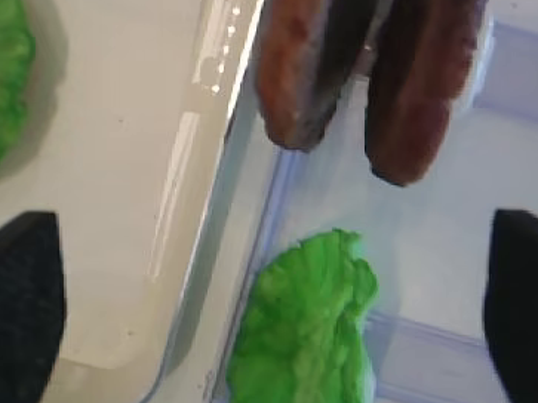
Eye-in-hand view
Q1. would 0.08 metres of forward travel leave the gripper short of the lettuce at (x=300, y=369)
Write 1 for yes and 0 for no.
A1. 1

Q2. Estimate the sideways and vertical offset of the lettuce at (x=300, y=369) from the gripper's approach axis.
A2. right by 0.010 metres and down by 0.122 metres

